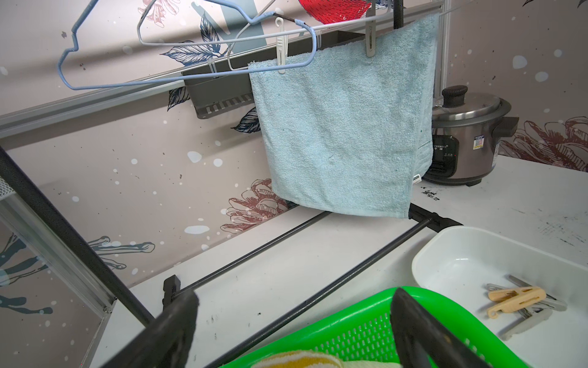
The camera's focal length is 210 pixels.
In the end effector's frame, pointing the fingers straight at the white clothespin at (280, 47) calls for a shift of 1.9 cm left and 11.7 cm up.
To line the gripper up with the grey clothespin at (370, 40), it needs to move 11.9 cm right.
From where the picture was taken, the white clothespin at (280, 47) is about 34.0 cm away.
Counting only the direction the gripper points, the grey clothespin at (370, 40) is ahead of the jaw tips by 30.8 cm.
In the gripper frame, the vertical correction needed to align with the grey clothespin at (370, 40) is 12.3 cm up.
